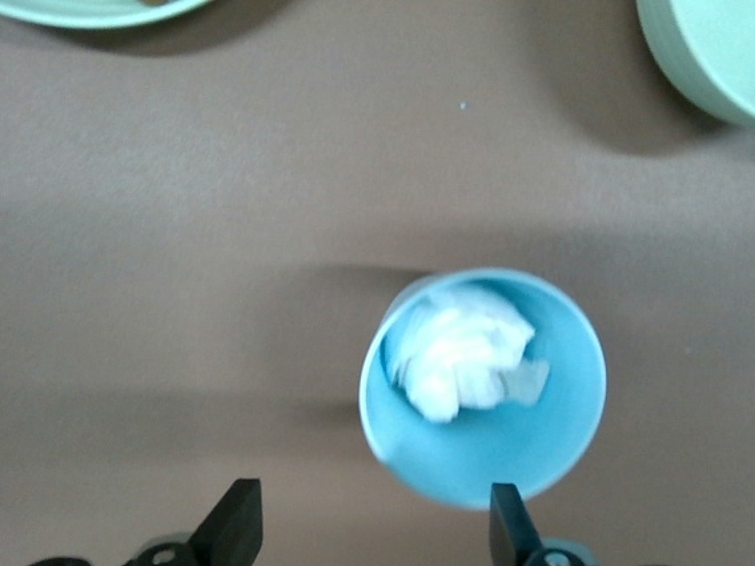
**Question:** Which way does the pale green bowl @ column 747, row 60 travel if it's shoved outward, away from the photo's middle, left or right?
**Answer:** Right.

**Question:** To shove the pale blue cup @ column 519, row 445 toward the middle of the image, which side of it do you press on, right or left?
**Answer:** Right.

**Question:** Ignoring the half of the frame that the part of the pale green bowl @ column 747, row 60 is in, which half remains to look at, right or left?
**Answer:** Left.

